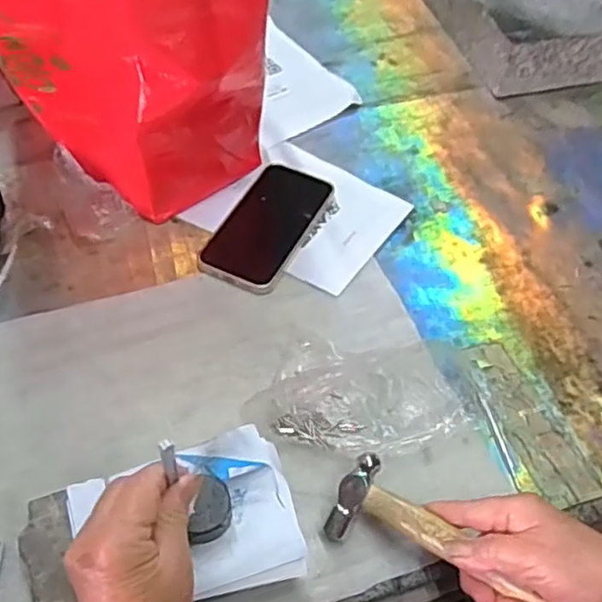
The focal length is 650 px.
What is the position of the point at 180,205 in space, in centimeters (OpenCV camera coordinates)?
(-10.9, -8.2, 60.8)

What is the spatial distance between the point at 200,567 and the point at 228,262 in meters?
0.279

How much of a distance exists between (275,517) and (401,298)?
0.243 metres

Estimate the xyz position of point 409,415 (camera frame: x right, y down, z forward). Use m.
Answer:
(0.084, 0.091, 0.493)

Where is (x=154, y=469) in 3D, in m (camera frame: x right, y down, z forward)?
(-0.077, 0.090, 0.331)

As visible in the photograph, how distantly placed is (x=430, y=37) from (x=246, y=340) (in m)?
0.471

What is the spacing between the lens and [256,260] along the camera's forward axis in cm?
57.6

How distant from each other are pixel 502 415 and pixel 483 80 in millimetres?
420

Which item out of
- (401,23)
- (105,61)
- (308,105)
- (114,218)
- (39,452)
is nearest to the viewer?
(39,452)

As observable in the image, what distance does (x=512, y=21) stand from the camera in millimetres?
723

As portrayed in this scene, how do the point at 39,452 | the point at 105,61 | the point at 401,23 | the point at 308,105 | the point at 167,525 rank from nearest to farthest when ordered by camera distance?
1. the point at 167,525
2. the point at 39,452
3. the point at 105,61
4. the point at 308,105
5. the point at 401,23

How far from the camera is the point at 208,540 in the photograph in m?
0.385

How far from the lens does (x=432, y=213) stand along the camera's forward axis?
2.082 ft

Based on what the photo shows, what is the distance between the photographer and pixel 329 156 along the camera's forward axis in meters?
0.681

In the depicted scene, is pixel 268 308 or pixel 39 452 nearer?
pixel 39 452

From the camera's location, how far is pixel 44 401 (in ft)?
1.595

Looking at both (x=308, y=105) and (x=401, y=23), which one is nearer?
(x=308, y=105)

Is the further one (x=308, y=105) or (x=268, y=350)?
(x=308, y=105)

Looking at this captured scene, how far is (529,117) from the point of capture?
73.2cm

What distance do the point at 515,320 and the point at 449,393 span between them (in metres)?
0.104

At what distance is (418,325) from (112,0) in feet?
1.062

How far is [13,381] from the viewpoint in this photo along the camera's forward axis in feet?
1.623

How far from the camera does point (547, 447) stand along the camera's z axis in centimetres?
48.7
